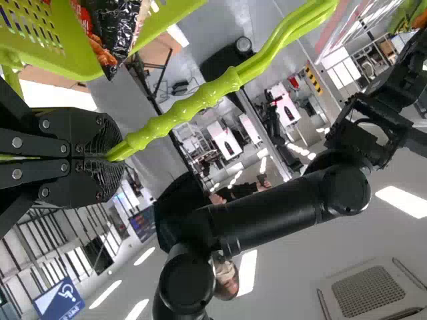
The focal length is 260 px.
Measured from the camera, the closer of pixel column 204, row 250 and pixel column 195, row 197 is pixel column 204, row 250.
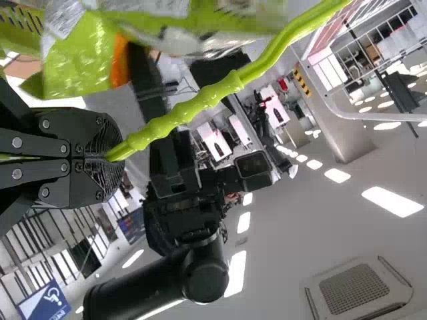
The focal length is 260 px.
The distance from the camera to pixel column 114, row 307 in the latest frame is 36.7 cm.
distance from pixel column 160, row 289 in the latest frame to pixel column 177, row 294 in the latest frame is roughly 2.6 cm
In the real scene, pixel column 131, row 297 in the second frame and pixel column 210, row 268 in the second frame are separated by 12.1 cm, point to point.
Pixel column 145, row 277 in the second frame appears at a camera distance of 38.8 cm.
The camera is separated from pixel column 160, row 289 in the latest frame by 37.7 cm.
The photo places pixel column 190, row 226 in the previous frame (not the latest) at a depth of 40.8 cm.
